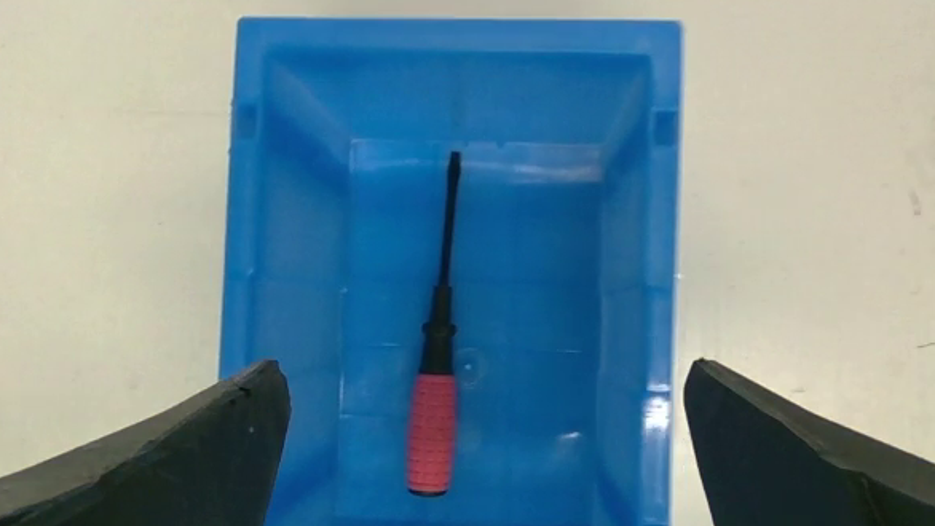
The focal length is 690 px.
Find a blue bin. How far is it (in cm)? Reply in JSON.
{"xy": [256, 222], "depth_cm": 23.1}
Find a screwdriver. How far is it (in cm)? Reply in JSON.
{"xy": [434, 381], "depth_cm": 31.6}
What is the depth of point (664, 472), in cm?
22.3
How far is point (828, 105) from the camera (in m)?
0.335
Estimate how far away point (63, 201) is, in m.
0.348
